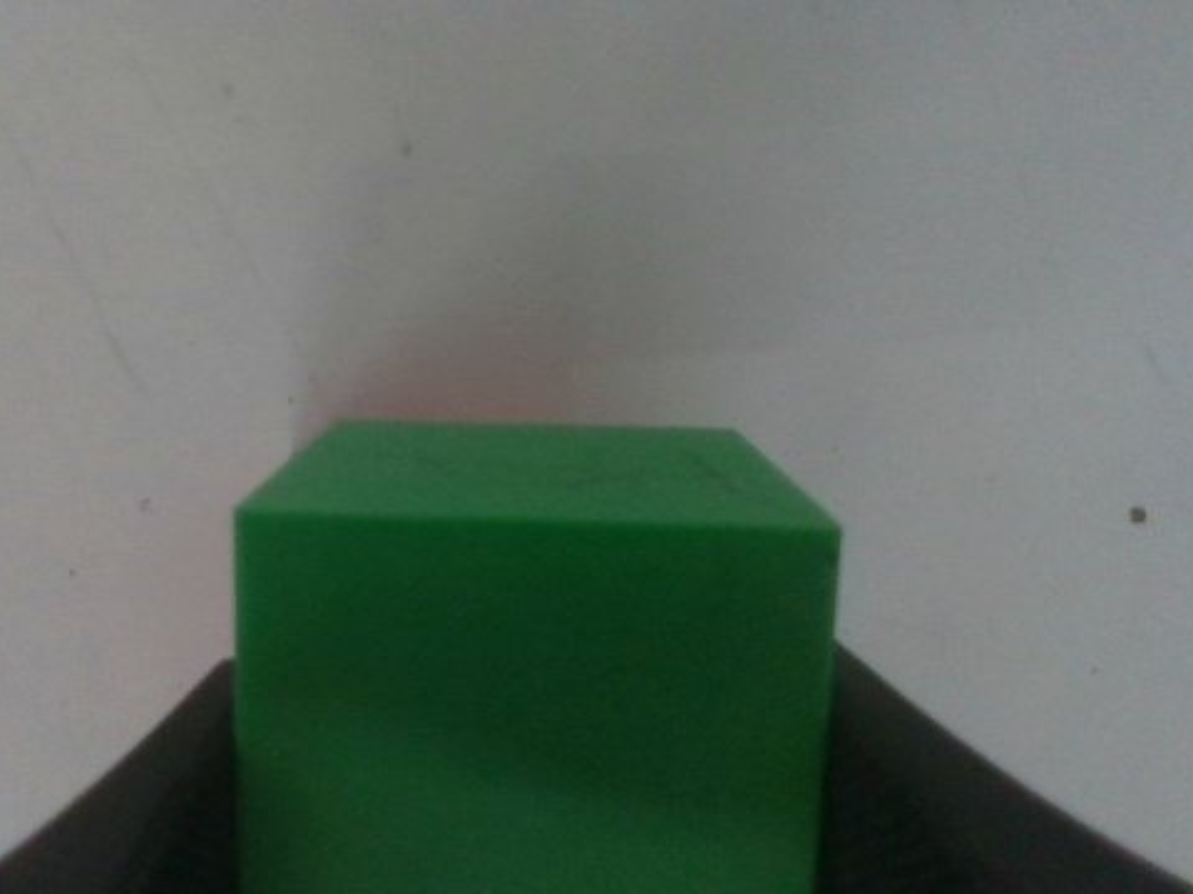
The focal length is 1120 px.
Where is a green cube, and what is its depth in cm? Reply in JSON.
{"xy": [540, 592], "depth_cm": 10.1}
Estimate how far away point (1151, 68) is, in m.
0.20
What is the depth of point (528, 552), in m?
0.10
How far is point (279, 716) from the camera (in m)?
0.10
